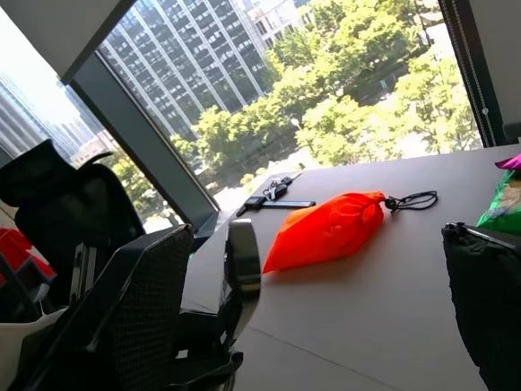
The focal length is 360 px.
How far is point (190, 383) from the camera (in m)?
0.157
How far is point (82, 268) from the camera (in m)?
0.162
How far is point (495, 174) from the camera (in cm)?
47.6
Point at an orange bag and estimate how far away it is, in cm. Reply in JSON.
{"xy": [325, 231], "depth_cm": 49.7}
